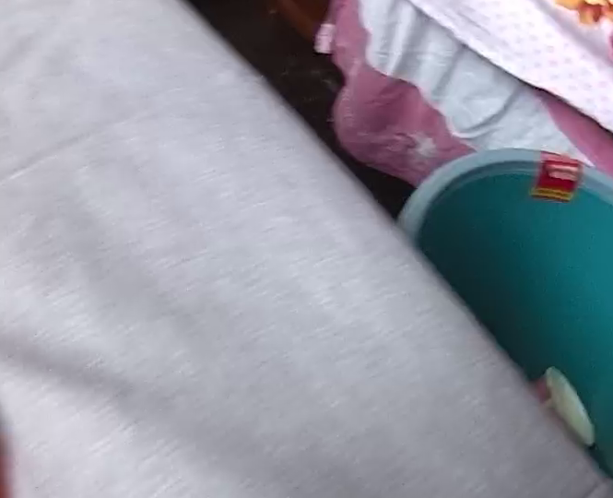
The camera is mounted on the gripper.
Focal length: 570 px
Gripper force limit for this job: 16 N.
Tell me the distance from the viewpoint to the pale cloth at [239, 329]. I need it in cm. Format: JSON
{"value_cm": 20.3}
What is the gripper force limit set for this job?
16 N
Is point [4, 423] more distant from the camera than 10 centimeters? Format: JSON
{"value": true}
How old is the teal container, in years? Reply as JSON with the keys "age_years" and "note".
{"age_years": null, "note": "The photo can't show how old the container is."}
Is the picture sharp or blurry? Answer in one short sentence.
The picture is somewhat blurry.
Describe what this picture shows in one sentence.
A plain grey surface fills much of the view, with a teal container bearing a red and yellow label beside it and pink and white patterned fabric behind.
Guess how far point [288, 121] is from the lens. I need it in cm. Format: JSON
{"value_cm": 27.0}
